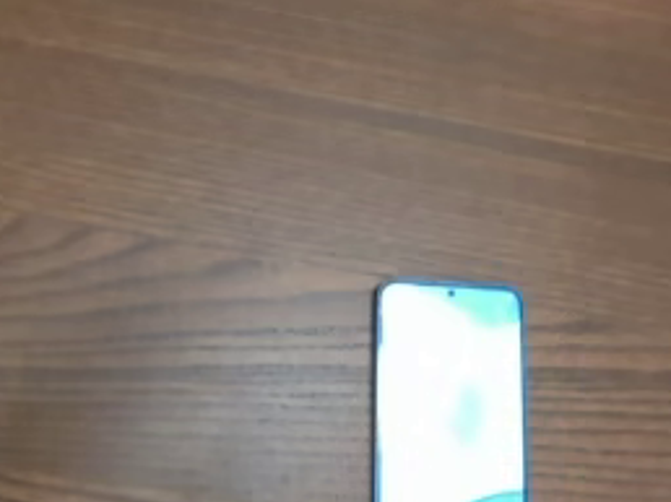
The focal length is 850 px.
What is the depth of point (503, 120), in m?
0.45
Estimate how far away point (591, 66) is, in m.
0.46
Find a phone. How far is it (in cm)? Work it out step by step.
Pixel: (451, 360)
Edge pixels: (375, 447), (529, 447)
Size in pixels = 529 - 375 = 154 px
True size ≈ 7.6 cm
Distance = focal length · true size / size in pixels = 850 · 7.6 / 154 = 41.9 cm
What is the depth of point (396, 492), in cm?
40.0
